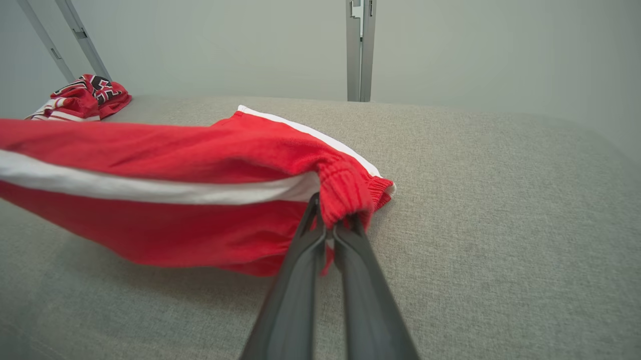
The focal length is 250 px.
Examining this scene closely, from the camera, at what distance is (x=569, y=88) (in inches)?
22.45

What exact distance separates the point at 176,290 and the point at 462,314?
8.47 inches

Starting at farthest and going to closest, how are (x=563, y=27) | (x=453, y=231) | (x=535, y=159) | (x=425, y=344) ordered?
(x=563, y=27)
(x=535, y=159)
(x=453, y=231)
(x=425, y=344)

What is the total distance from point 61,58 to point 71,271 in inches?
37.10

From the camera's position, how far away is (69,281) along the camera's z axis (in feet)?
0.680

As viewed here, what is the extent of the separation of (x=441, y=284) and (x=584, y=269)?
0.383 feet

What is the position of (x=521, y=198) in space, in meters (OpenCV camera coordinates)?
(0.197, 0.020, 0.236)

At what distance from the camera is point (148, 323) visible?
0.180 m

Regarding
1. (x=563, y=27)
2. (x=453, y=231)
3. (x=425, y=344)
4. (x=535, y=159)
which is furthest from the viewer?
(x=563, y=27)

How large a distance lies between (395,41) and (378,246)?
1.921 feet

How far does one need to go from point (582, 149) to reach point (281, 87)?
68.0cm

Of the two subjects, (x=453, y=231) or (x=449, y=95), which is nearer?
(x=453, y=231)

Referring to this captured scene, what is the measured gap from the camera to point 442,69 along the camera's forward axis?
2.040 feet

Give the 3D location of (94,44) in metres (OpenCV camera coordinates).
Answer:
(-0.770, -0.460, 0.801)

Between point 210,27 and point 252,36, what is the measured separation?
12.6cm

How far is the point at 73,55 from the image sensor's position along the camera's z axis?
783mm

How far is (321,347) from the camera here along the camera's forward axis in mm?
159

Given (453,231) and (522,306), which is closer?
(522,306)

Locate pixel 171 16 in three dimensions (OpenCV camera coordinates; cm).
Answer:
(-42.6, -46.6, 68.7)

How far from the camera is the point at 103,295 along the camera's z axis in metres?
0.197

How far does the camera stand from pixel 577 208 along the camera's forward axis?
0.227 m

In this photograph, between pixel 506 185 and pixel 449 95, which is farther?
pixel 449 95

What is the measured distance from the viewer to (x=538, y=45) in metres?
0.538
